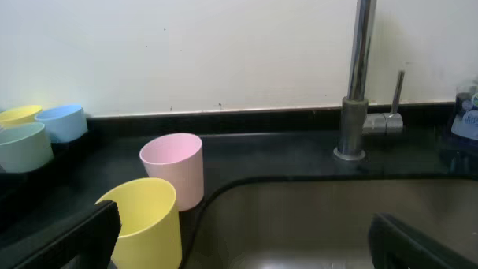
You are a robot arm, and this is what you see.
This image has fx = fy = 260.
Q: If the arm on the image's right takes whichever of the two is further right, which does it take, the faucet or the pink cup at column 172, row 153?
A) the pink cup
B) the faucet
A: B
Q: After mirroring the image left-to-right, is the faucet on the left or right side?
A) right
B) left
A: B
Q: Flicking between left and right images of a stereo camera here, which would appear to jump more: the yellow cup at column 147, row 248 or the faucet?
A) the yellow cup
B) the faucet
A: A
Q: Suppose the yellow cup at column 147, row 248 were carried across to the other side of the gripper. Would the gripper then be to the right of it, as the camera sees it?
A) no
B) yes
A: A
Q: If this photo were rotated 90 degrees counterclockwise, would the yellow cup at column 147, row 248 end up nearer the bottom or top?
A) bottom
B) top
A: A
